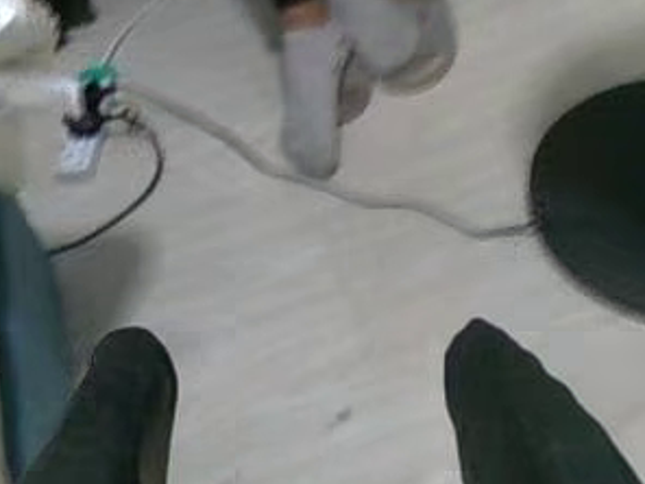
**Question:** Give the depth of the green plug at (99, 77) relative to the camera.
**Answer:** 121.5cm

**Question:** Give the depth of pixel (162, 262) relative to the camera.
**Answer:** 103.1cm

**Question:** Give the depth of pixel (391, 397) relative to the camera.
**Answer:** 88.4cm

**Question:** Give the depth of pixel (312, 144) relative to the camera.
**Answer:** 105.8cm

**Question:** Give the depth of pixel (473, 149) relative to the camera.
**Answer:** 104.8cm

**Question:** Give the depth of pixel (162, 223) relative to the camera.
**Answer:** 106.8cm

